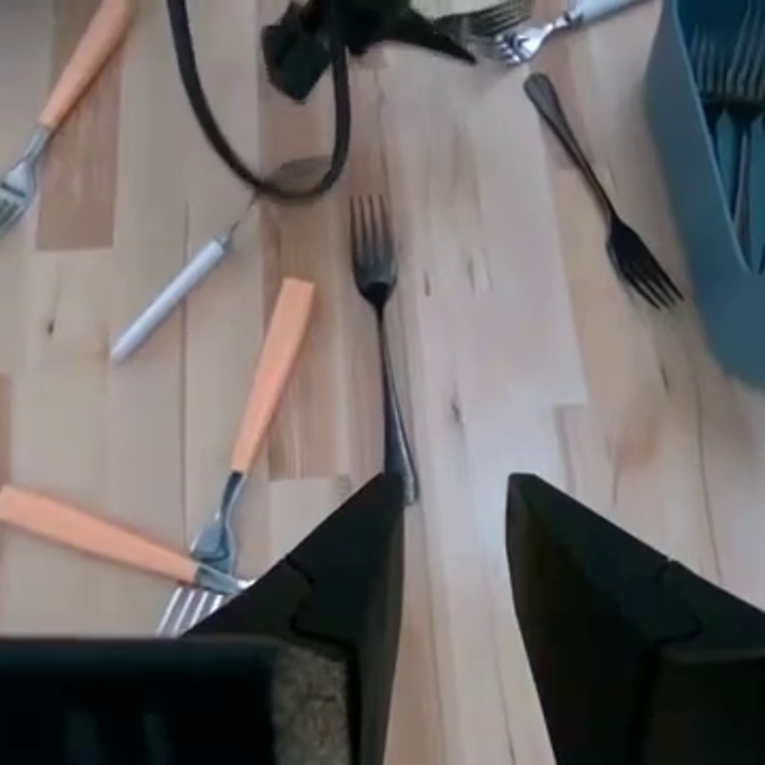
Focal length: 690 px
> To carry the thin dark fork near 640,268 over to the silver fork near 517,45, should the arm head toward the left side of the frame?
a) yes
b) no
a)
> Which way, right or left in the image, would the thin dark fork near 640,268 be shoved if the silver fork near 517,45 were pushed straight into it?
a) left
b) right
b)
